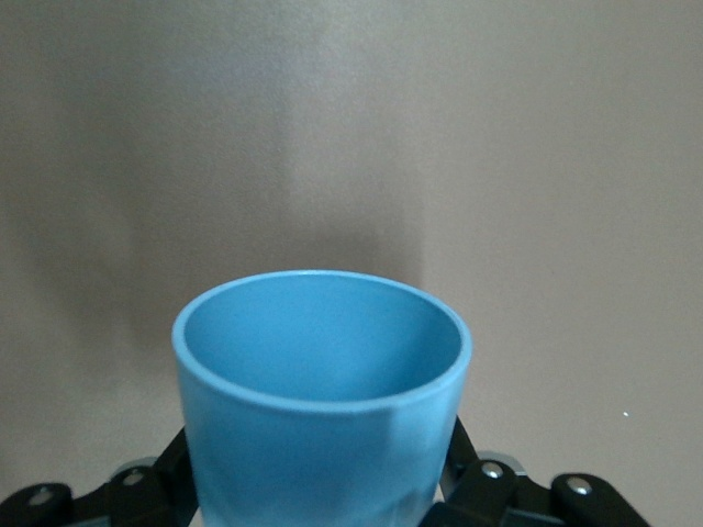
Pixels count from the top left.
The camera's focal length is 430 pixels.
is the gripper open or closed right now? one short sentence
it looks partly open, with its black fingers on either side of a blue cup.

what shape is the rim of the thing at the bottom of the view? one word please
round

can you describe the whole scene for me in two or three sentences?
a light blue cup sits at the bottom of the view, between the black fingers of a gripper. behind it is a plain greyish-beige surface with some soft shadows on it.

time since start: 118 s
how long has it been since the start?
118 seconds

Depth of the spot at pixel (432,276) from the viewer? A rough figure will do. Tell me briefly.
183 mm.

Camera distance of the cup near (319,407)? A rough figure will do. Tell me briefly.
I'd say 87 mm.

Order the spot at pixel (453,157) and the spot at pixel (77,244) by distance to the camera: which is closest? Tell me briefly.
Should be the spot at pixel (77,244).

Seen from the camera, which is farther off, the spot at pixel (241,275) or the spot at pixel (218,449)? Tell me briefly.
Probably the spot at pixel (241,275).

